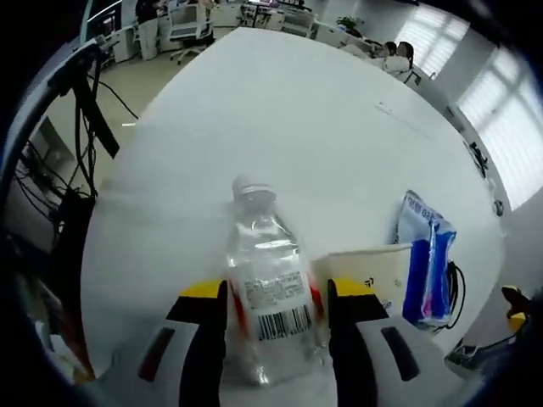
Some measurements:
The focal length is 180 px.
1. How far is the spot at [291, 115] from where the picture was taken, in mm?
239 mm.
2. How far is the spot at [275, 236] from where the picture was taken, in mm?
107 mm.
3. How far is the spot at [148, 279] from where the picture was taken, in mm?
116 mm.
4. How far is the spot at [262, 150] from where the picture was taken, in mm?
198 mm.
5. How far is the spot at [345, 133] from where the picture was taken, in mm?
250 mm.
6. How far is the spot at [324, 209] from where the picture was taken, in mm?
182 mm.
